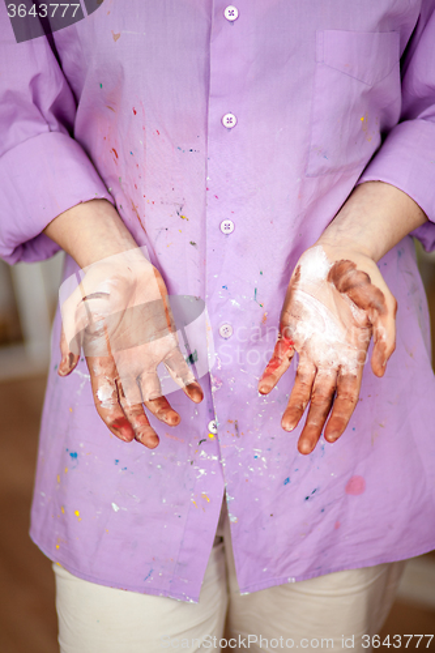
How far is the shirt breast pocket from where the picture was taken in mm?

About 807 mm.

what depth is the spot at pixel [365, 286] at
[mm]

About 763 mm.

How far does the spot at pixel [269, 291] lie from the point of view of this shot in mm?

About 828 mm.

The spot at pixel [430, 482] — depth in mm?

About 874 mm.

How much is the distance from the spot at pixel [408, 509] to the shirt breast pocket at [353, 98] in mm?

About 423 mm.

